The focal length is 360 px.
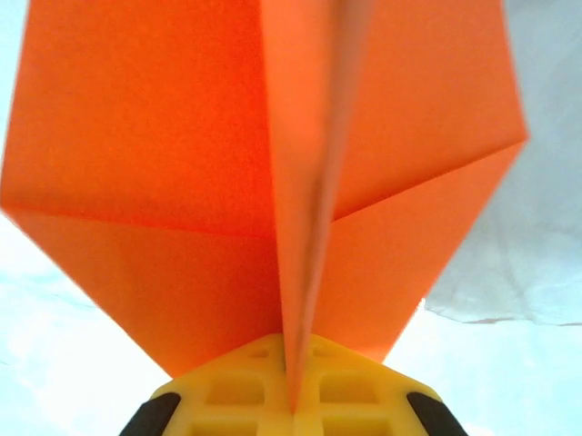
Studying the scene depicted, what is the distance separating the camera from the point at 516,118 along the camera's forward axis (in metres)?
0.081

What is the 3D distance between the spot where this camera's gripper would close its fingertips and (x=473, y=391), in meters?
0.063

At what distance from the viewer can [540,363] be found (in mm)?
103

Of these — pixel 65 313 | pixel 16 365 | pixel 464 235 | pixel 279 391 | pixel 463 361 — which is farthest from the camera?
pixel 16 365

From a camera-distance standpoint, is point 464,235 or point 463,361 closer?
point 464,235

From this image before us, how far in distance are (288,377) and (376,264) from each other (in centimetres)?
3.3

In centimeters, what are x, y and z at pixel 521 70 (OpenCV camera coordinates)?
(5.2, -3.3, 7.8)

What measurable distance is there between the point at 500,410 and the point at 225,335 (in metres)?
0.092

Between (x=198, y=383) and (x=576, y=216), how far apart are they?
95mm

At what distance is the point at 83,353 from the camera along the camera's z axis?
5.78 inches

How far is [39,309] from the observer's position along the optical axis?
0.468 feet

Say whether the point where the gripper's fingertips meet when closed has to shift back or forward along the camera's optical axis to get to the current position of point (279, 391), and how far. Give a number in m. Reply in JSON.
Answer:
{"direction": "back", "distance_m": 0.030}

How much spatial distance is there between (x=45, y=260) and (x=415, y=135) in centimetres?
13.4

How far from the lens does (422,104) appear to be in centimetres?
7.8

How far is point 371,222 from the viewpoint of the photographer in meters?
0.079

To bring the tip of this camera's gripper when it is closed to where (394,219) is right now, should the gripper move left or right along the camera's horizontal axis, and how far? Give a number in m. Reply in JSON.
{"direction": "right", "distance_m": 0.023}

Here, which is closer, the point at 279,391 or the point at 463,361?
the point at 279,391

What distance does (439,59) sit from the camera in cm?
7.7

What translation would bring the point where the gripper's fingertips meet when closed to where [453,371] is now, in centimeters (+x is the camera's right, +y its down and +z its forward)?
(5.0, 1.2, 1.7)

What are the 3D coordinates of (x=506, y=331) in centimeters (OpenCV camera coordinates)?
(6.3, 3.2, 10.1)

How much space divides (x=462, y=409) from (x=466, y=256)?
0.055 m

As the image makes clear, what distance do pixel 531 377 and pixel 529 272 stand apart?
0.036 meters

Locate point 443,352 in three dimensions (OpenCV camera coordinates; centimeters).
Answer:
(4.8, 4.1, 10.8)

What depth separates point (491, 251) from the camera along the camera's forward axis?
0.094 metres

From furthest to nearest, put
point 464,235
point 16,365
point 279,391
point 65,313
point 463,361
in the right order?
point 16,365 → point 65,313 → point 463,361 → point 464,235 → point 279,391

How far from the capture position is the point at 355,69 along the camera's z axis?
76mm

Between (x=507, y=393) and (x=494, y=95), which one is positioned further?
(x=507, y=393)
